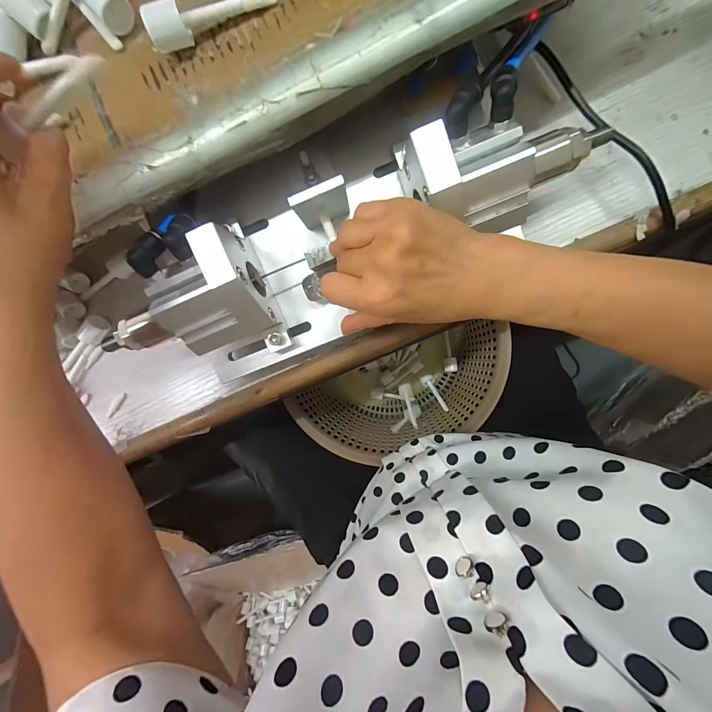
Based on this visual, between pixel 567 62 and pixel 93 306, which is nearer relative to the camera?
pixel 567 62

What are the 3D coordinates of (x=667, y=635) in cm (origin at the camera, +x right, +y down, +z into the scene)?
(13.0, 11.6, 13.7)

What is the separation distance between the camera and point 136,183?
197mm

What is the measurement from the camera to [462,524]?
0.634 ft

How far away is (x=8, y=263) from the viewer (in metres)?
0.144

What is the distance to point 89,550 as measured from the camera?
0.183 m

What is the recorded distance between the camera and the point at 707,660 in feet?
0.419

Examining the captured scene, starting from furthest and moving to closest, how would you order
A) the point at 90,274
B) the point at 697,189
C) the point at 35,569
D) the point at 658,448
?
the point at 658,448
the point at 90,274
the point at 697,189
the point at 35,569

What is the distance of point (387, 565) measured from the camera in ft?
0.640

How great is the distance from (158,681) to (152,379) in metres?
0.242

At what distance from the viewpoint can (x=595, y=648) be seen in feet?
0.420

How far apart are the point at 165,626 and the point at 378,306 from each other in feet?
0.763

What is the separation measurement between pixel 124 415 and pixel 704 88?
58.1 cm

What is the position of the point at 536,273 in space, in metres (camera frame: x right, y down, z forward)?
(0.101, -0.046, 0.184)

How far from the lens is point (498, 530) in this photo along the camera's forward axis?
18.1 cm

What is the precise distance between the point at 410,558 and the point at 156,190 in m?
0.273

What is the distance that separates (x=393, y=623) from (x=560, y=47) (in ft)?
1.443

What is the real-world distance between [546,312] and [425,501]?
143 mm

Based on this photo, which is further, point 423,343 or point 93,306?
point 423,343

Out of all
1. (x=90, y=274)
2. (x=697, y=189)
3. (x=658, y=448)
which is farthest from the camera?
(x=658, y=448)

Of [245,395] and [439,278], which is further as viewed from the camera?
[245,395]

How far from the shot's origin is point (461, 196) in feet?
0.668

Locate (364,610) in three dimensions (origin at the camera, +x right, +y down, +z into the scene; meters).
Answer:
(0.005, 0.140, 0.181)
